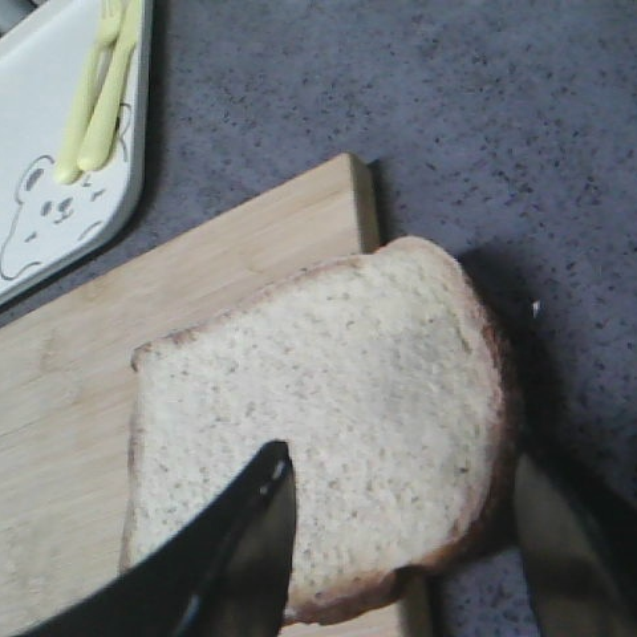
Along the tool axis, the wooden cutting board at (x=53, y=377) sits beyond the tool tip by 17.2 centimeters.
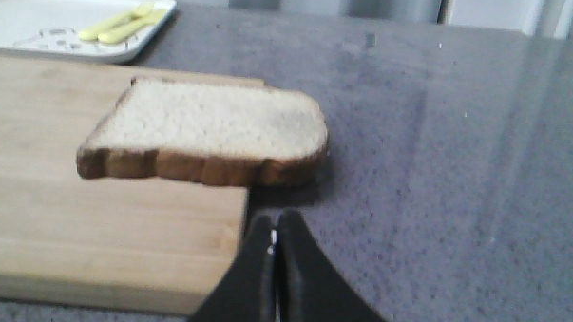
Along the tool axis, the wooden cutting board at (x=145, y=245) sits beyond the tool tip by 8.0 centimeters.
